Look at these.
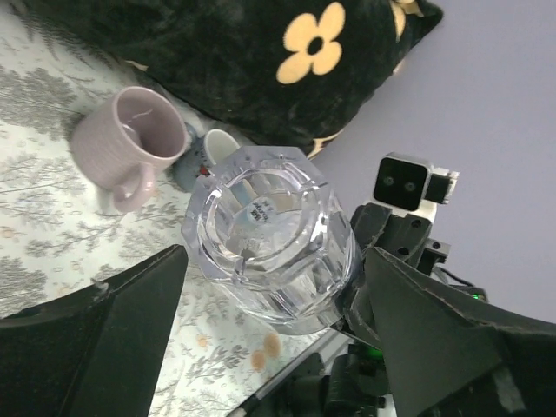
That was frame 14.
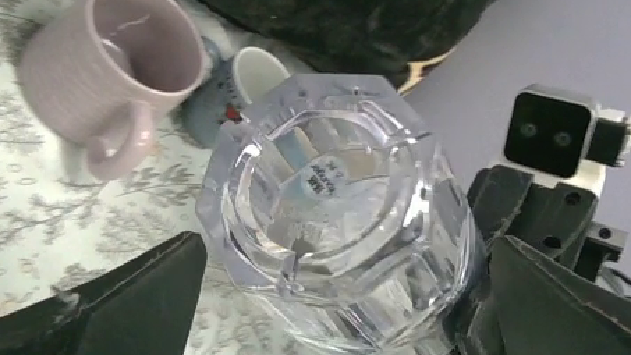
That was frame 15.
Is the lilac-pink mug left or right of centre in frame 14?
left
